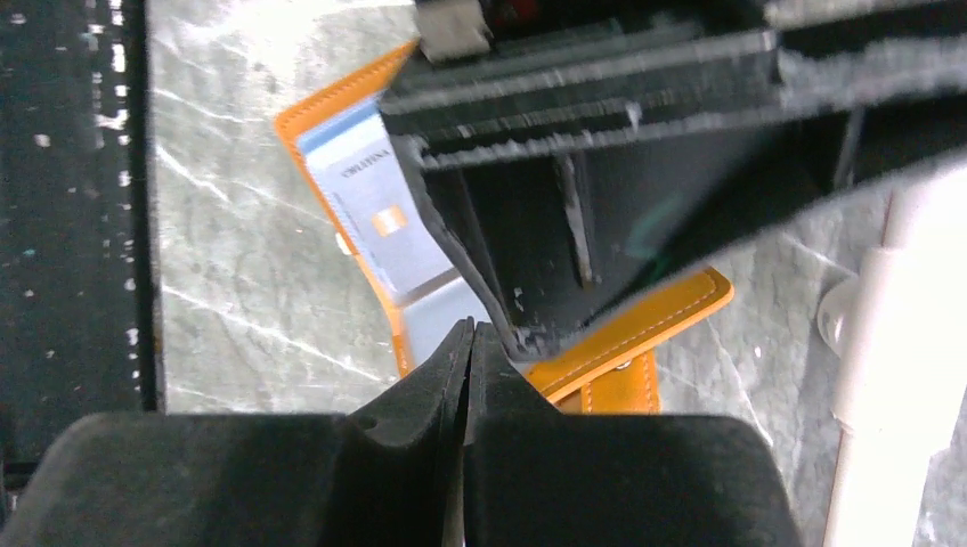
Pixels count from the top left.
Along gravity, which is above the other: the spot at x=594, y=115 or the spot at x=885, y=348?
The spot at x=594, y=115
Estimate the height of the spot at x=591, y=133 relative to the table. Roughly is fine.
13 cm
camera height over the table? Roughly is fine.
20 cm
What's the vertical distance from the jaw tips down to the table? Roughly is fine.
5 cm
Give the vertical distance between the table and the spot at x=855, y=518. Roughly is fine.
5 cm
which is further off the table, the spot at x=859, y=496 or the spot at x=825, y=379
The spot at x=859, y=496
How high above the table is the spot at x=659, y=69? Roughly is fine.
14 cm
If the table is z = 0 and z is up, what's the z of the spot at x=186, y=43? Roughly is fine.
0 cm
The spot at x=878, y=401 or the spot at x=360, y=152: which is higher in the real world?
The spot at x=878, y=401
